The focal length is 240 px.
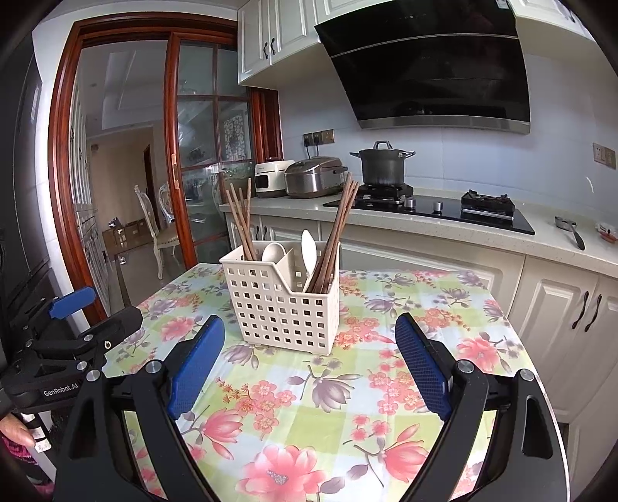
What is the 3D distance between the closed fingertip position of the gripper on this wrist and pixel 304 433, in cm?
17.8

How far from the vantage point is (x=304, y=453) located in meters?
0.184

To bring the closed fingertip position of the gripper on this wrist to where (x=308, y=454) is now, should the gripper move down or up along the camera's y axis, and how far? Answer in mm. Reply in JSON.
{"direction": "down", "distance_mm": 169}

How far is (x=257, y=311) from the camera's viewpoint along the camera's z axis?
0.323m

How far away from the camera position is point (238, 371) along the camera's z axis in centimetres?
30.4

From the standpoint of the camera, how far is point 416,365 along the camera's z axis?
8.8 centimetres

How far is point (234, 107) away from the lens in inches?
57.33

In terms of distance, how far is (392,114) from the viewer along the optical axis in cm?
98.5

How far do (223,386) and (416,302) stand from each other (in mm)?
375

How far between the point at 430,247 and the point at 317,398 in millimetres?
578

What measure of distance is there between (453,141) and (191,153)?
1.548 m

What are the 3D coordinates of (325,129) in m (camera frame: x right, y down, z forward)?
(0.094, -0.822, 1.409)

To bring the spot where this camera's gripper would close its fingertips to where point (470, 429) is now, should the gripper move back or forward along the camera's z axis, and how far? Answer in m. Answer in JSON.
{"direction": "back", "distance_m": 0.087}

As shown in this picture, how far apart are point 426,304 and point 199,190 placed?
1.510m

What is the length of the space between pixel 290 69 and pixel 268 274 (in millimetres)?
1448

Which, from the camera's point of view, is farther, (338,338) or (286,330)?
(338,338)

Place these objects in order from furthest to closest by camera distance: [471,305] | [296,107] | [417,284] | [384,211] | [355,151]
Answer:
[296,107], [355,151], [384,211], [417,284], [471,305]

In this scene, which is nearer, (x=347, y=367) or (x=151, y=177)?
(x=347, y=367)

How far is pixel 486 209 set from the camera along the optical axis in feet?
2.212

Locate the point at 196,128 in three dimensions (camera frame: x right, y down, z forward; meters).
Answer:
(-0.761, -0.850, 1.296)

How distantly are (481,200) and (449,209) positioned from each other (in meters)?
0.131

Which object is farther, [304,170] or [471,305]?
[304,170]

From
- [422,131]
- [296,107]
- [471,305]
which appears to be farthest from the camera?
[296,107]

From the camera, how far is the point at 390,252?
0.773 meters

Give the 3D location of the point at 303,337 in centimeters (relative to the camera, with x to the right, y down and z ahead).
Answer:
(-1.0, 11.4, 32.0)

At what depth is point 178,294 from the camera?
0.531 metres

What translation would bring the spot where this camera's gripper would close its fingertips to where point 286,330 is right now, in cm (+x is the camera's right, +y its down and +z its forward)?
(-3.6, 7.0, 19.6)
